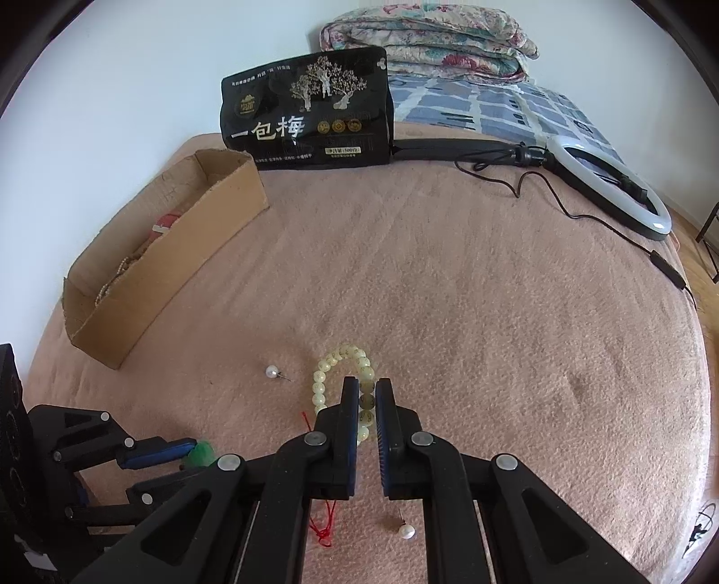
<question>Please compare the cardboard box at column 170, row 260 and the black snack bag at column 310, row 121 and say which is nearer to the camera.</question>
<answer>The cardboard box</answer>
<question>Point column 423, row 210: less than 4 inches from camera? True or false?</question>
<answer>False</answer>
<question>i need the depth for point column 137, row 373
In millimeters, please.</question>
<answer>184 millimeters</answer>
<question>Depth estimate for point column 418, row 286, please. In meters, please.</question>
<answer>0.199 meters</answer>
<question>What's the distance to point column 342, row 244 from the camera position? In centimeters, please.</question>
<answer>23.1 centimeters</answer>
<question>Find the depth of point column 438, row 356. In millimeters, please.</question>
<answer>168 millimeters</answer>
